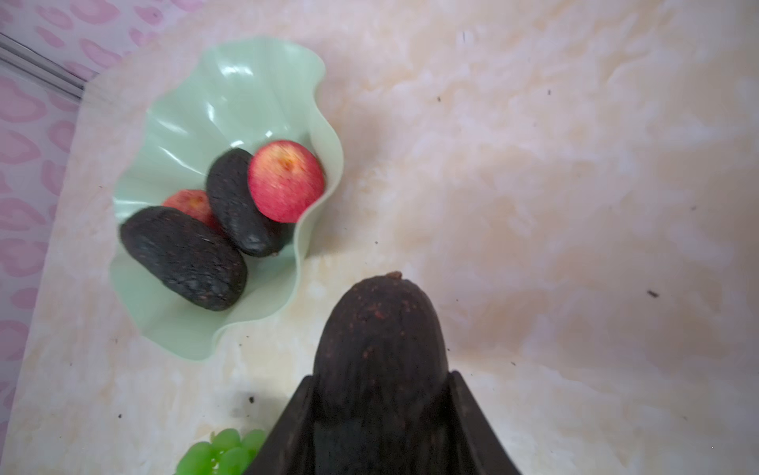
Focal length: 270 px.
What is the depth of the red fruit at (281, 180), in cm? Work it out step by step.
Physical span ≈ 5.0 cm
Endpoints: (257, 207), (309, 151)
Span in the image = sqrt((309 - 257)^2 + (207 - 151)^2) = 76 px
Distance = focal length * physical span / span in the image = 270 * 5.0 / 76 = 17.8 cm
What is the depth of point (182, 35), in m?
0.380
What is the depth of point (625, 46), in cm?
16.2
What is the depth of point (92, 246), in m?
0.368
